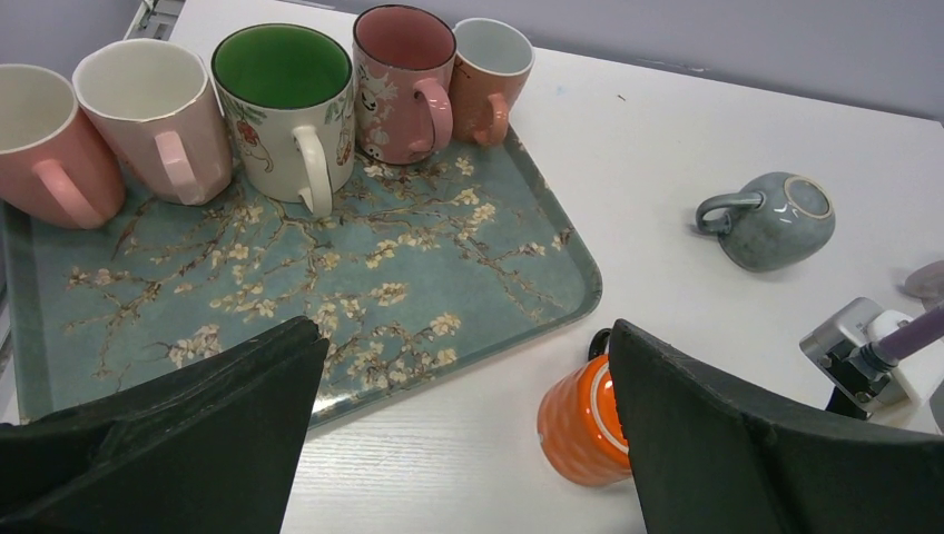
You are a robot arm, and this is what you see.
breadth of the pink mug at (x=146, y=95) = 0.084 meters
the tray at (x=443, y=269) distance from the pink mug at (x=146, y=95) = 0.266 meters
